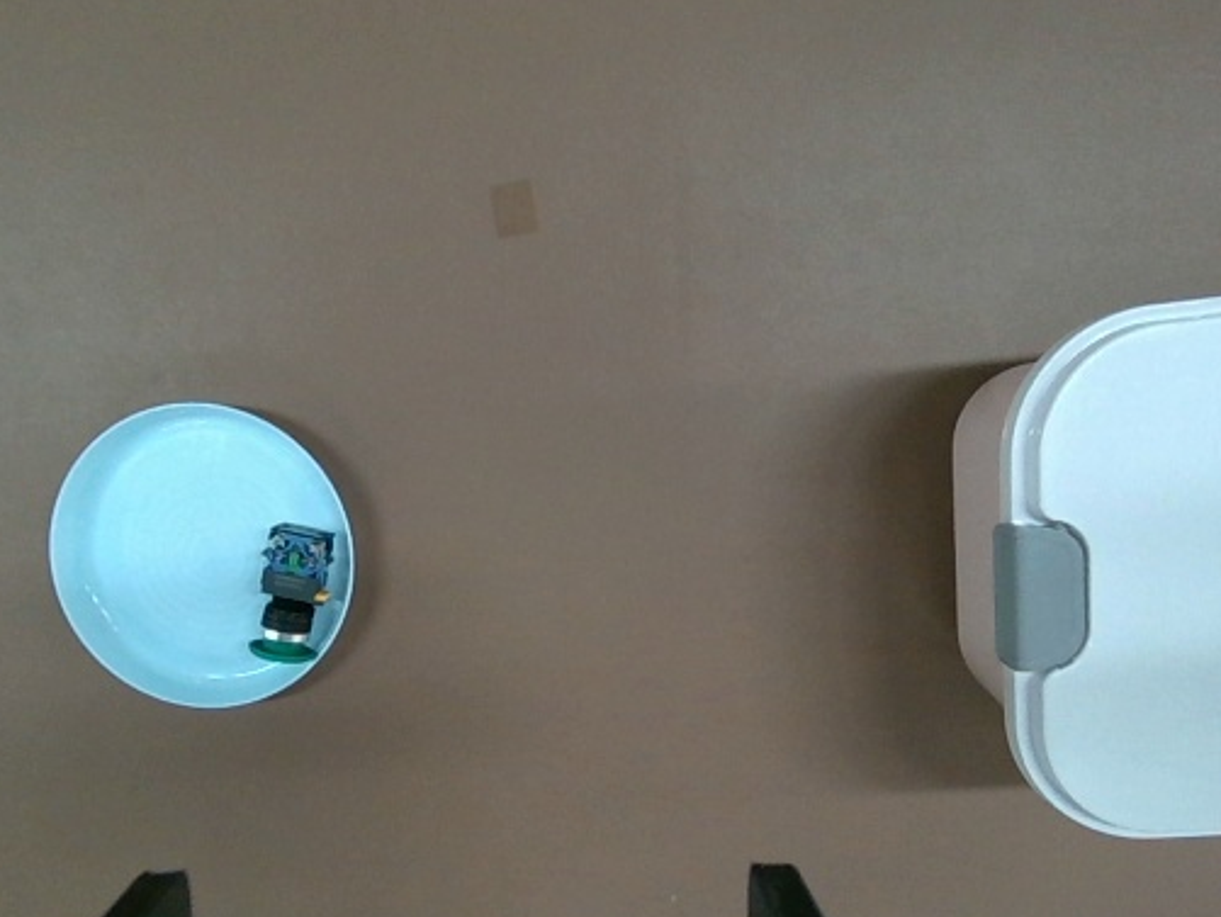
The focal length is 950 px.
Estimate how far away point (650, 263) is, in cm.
54.2
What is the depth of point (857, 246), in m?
0.54
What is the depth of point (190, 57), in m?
0.54
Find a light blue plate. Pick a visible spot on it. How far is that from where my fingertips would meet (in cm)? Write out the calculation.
Where the fingertips would meet: pixel (476, 885), depth ~ 16.4 cm
Light blue plate: pixel (169, 507), depth ~ 57.1 cm
Ahead = object depth - fingertip depth = 57.1 - 16.4 = 40.7 cm
Right of the fingertips ~ -21.2 cm
Down from the fingertips ~ -7.5 cm
Distance = sqrt(ahead**2 + right**2 + down**2) = sqrt(40.7**2 + (-21.2)**2 + (-7.5)**2) = 46.5 cm
